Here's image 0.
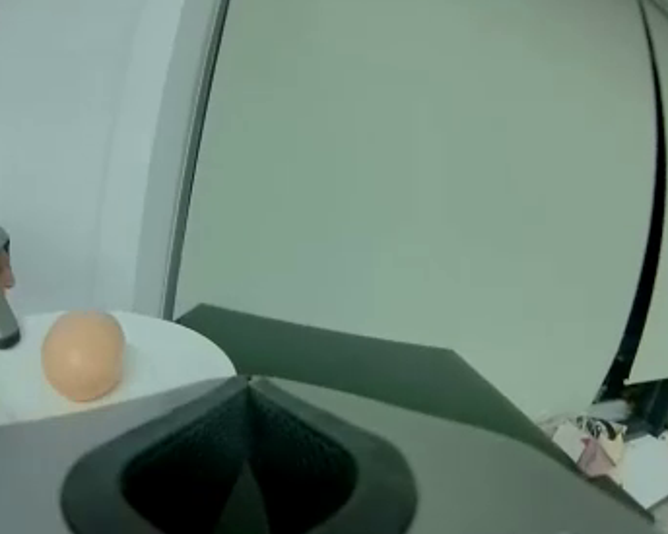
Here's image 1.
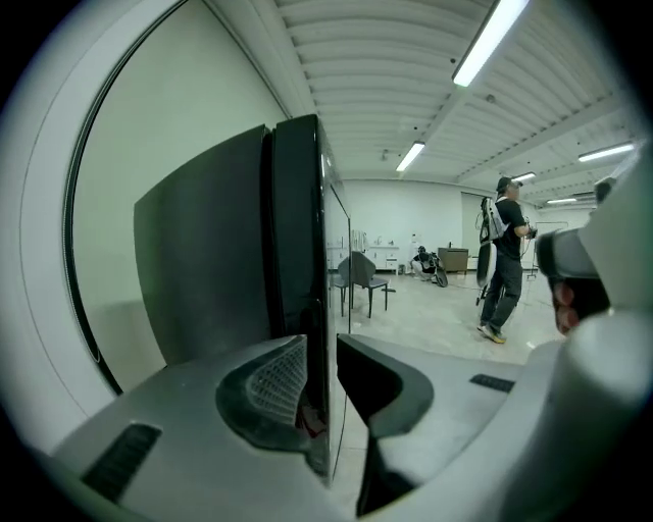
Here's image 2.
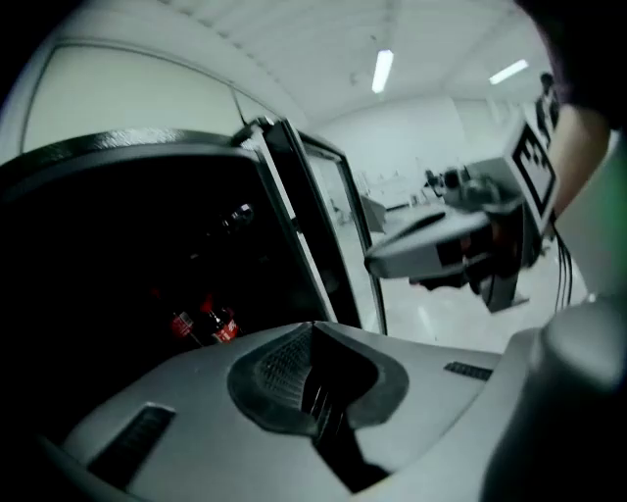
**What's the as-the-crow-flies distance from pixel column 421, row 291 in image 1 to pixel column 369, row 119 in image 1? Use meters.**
3.441

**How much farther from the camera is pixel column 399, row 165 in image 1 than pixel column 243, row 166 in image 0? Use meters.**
2.310

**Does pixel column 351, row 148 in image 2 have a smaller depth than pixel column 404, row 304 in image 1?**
nope

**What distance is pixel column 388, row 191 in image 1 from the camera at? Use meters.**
4.235

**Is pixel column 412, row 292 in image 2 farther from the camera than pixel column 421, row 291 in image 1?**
nope

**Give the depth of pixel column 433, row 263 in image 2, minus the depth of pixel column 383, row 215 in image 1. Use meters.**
-4.213

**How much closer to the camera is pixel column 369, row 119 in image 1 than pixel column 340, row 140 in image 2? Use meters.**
1.361

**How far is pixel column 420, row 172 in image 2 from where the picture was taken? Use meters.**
3.137

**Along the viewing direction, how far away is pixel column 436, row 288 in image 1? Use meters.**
3.064

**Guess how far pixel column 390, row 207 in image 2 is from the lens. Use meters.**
3.644

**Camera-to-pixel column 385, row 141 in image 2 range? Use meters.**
3.120

